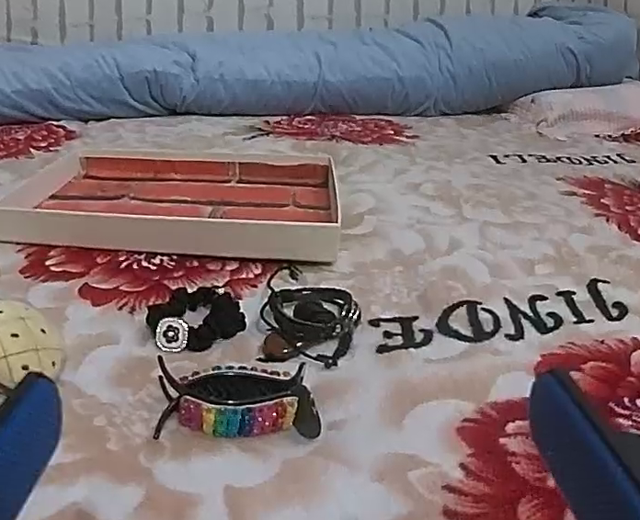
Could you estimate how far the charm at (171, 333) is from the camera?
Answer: 356 mm.
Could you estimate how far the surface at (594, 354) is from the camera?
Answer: 336 mm.
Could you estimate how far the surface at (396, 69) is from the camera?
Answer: 1077 mm.
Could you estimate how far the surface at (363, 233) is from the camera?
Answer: 545 mm.
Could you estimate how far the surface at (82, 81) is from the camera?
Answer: 988 mm.
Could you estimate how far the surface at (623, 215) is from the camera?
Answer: 596 mm.
